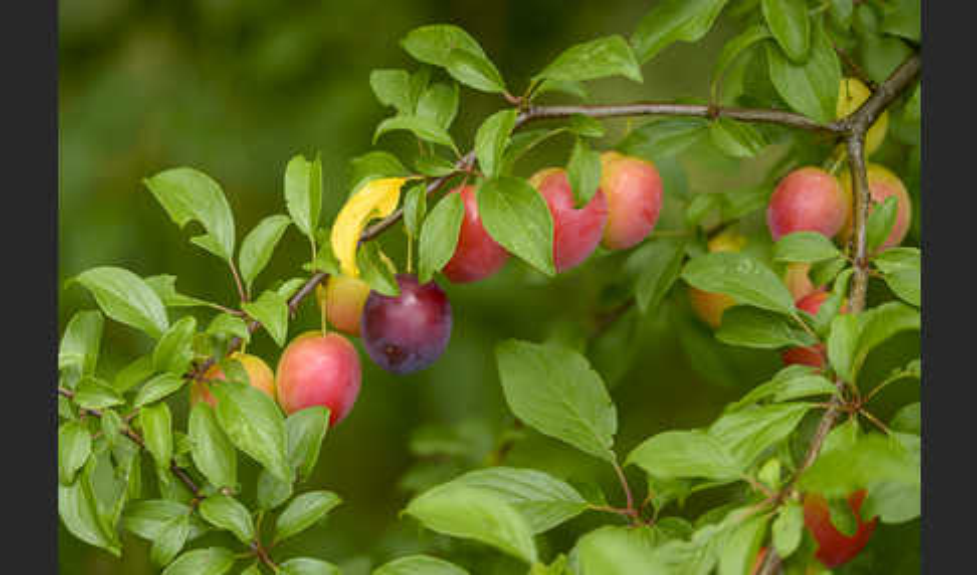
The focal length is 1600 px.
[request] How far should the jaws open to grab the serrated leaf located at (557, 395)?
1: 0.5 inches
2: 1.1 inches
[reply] 2
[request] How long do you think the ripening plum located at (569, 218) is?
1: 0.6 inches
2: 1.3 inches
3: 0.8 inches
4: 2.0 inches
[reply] 2
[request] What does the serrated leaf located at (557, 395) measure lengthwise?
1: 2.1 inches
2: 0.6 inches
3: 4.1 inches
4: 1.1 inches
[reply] 1
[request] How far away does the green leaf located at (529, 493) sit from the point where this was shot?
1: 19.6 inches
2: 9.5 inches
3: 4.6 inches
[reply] 1
